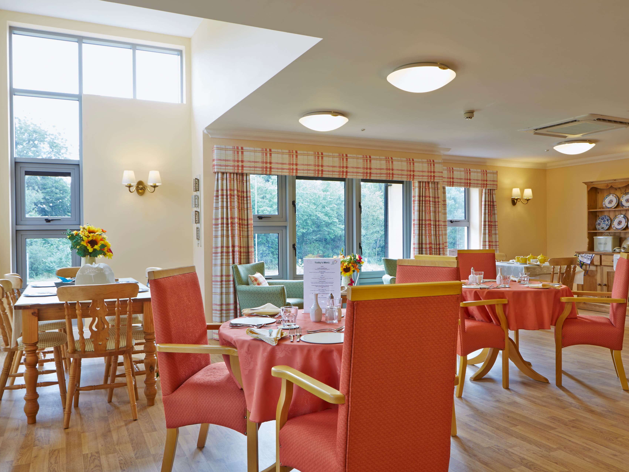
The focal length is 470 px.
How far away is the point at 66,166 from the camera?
6.03 meters

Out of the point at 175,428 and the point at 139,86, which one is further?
the point at 139,86

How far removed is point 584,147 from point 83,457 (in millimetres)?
6225

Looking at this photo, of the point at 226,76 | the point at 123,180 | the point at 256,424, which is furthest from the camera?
the point at 123,180

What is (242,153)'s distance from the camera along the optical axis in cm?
583

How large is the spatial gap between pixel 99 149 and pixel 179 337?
4.37m

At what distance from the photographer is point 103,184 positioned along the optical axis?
19.7ft

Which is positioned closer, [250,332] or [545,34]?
[250,332]

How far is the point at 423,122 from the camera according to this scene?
5.39 m

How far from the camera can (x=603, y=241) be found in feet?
24.7

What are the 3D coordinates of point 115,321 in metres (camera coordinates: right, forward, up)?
(-1.84, 4.40, -0.79)

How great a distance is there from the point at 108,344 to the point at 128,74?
4.29m

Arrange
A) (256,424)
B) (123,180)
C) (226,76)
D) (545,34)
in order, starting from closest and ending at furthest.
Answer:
(256,424) < (545,34) < (226,76) < (123,180)

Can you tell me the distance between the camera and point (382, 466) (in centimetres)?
165

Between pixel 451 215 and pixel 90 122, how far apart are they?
18.6 feet

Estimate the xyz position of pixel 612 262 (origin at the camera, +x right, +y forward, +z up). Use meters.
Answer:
(4.67, 7.23, -0.41)

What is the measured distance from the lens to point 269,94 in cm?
430

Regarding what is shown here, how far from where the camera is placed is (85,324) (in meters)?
6.00

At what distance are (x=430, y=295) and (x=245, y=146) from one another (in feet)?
15.1

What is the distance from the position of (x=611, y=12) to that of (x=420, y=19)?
1071 millimetres

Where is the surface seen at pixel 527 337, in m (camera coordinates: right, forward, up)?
(2.63, 5.73, -1.25)

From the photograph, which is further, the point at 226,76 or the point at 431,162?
the point at 431,162

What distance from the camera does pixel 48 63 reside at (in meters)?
6.03
